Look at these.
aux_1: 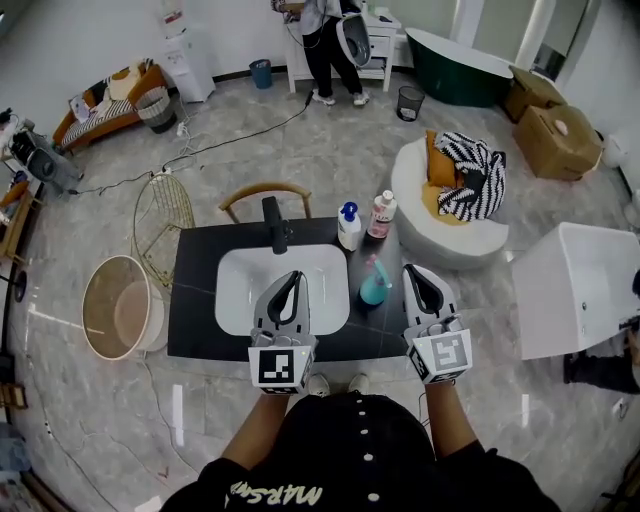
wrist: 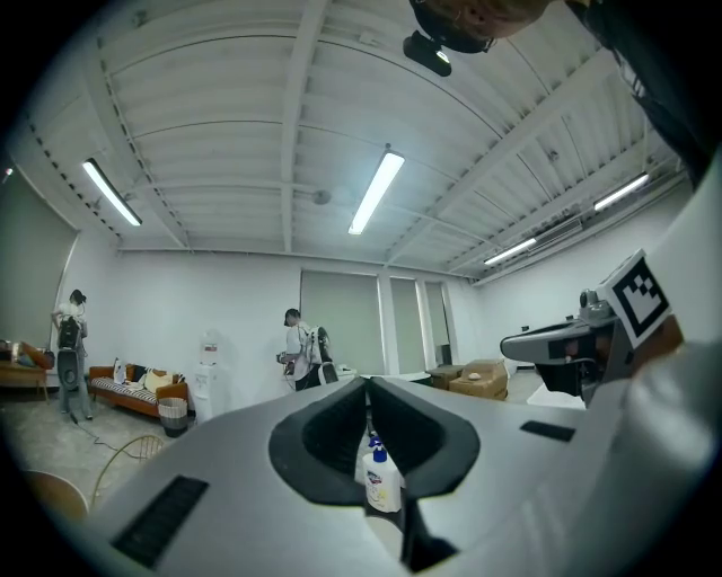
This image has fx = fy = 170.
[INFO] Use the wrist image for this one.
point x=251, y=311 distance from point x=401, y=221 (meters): 2.77
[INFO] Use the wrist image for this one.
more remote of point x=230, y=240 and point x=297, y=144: point x=230, y=240
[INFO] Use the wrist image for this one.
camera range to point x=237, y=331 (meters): 2.23
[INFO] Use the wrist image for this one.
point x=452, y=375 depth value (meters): 2.48
